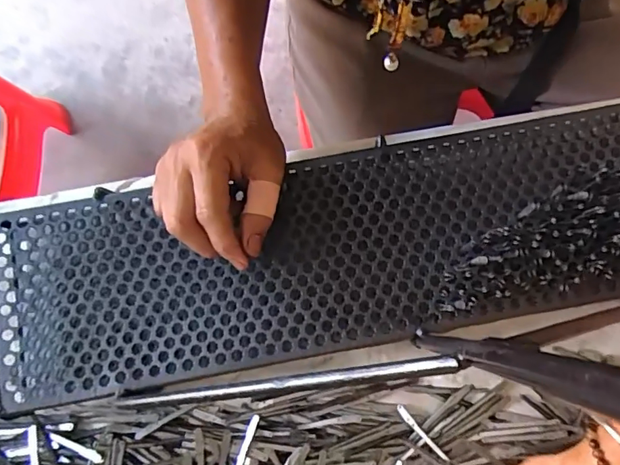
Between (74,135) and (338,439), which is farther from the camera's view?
(74,135)

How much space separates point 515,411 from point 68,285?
353 mm

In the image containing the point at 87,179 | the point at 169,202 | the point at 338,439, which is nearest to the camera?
the point at 169,202

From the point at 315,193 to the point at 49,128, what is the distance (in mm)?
946

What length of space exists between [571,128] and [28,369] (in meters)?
0.427

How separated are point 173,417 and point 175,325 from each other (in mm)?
90

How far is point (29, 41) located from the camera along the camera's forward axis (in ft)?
4.096

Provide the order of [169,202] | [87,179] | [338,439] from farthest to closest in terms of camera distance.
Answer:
1. [87,179]
2. [338,439]
3. [169,202]

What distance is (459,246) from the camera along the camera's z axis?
0.342 metres

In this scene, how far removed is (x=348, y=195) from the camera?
14.09 inches

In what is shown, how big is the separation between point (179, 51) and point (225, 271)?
0.963m

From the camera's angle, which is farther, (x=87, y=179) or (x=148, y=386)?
(x=87, y=179)

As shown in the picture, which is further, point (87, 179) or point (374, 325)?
point (87, 179)

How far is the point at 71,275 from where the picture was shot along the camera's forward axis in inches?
14.55

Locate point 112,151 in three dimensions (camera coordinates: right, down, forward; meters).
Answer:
(-0.445, -0.183, 1.168)

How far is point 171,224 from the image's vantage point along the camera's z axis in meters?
0.321

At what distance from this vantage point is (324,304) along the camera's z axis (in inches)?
13.55

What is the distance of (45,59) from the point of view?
119.5 cm

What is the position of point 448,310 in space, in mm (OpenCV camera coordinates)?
(99, 56, 334)

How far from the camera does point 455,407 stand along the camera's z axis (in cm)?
37.4

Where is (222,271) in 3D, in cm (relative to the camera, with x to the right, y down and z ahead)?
(-6.2, 2.9, 35.8)

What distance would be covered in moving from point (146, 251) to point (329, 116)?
0.236 metres

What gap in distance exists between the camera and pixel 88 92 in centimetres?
118.0
